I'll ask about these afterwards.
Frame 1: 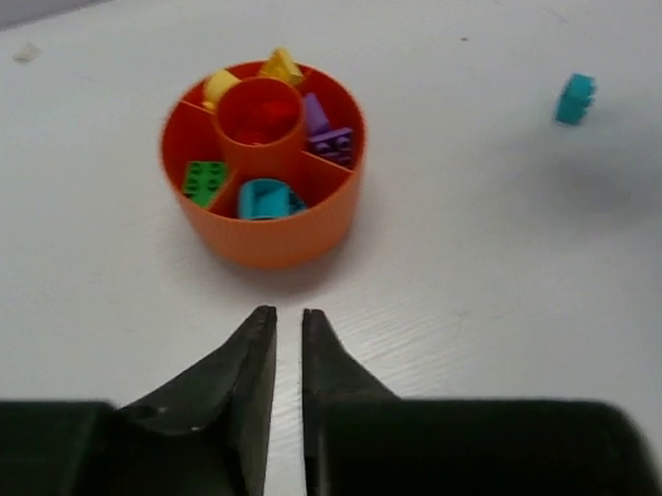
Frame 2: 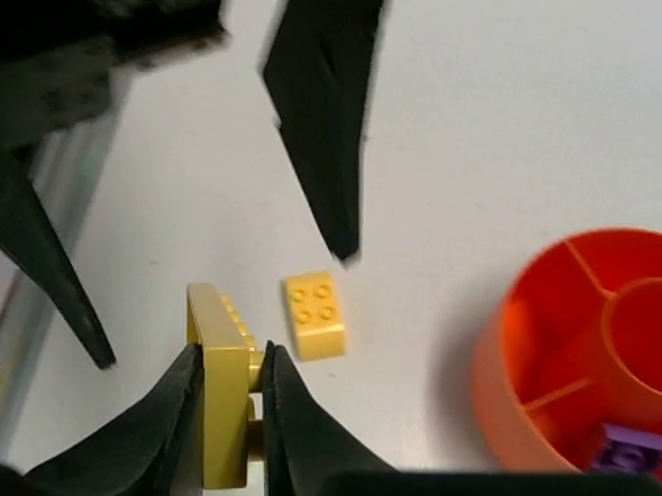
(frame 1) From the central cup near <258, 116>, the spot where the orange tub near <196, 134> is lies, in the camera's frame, 54 mm left, 1 mm down and 44 mm forward.
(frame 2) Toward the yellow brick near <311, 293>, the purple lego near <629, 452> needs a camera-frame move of 151 mm left, 79 mm up and 112 mm forward.
